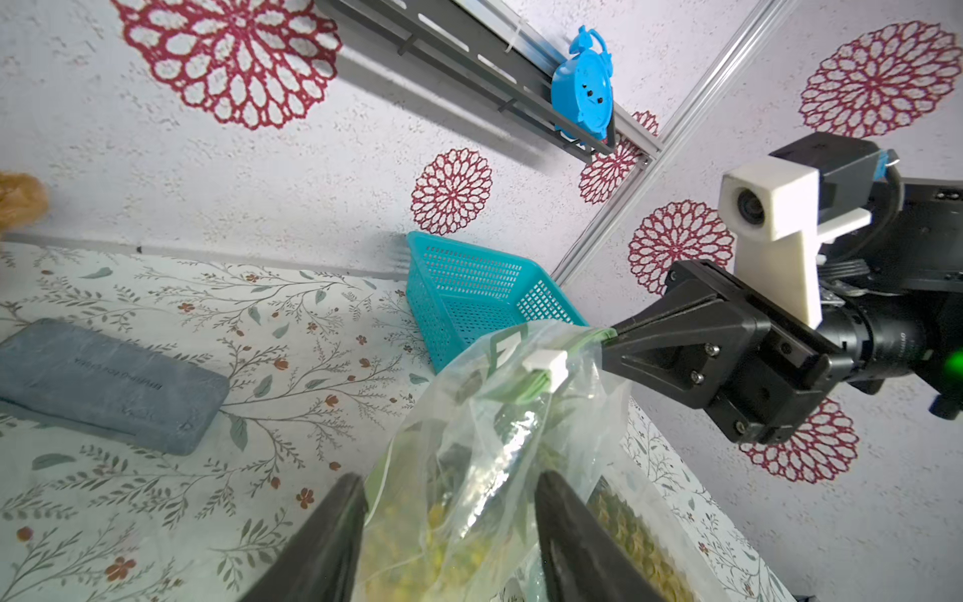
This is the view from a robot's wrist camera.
Seen from the wrist camera, if the arm fetches the grey block seen at (104, 381) and brings it back to the gripper's starting point, is the trip back a move to the left?
No.

Scanning this image right to left, as in Arabic, would you reach the grey block seen at (104, 381) before or after the centre?
After.

